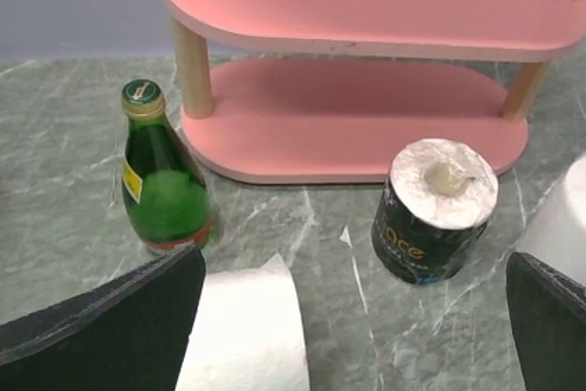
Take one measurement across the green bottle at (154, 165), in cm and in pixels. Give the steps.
Actual span ≈ 5.2 cm
Opposite edges: (123, 173), (191, 158)
Span in the image = √((191 - 123)² + (173 - 158)²) = 70 px
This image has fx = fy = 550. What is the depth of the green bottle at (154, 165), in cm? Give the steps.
Distance = focal length · actual span / span in the image = 550 · 5.2 / 70 = 40.9 cm
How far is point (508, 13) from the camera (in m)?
0.491
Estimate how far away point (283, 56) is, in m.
0.656
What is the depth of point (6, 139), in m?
0.557
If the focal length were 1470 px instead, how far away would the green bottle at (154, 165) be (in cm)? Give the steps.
Distance = focal length · actual span / span in the image = 1470 · 5.2 / 70 = 109.2 cm
